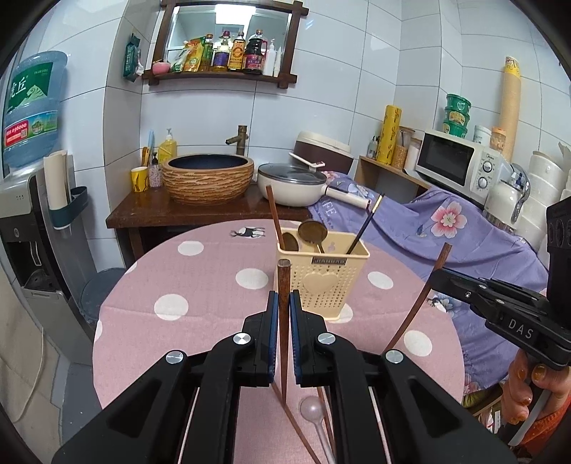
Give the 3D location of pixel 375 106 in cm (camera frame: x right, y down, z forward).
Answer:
(56.9, -84.2, 110.7)

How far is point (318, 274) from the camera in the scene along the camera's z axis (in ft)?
1.06

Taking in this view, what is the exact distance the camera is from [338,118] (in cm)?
110.2

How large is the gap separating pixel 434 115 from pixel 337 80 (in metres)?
0.58

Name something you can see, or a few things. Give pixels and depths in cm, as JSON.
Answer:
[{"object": "utensil holder", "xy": [323, 277], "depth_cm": 32.8}]

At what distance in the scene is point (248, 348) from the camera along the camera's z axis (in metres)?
0.07

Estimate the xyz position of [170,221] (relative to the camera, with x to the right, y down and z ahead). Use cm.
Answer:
(-39.4, -6.5, 67.6)

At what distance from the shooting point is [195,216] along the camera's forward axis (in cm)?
69.7

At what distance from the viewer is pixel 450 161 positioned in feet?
2.45

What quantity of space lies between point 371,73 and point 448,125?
58.6cm

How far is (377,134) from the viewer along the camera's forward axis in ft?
3.98

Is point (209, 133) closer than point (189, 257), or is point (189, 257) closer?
point (189, 257)

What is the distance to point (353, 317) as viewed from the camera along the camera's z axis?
1.318ft

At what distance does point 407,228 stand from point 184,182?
2.827 ft

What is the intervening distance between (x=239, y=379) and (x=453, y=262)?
814 mm

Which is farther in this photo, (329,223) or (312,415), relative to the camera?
(329,223)

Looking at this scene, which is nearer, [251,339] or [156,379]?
[156,379]

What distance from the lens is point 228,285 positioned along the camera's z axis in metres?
0.44
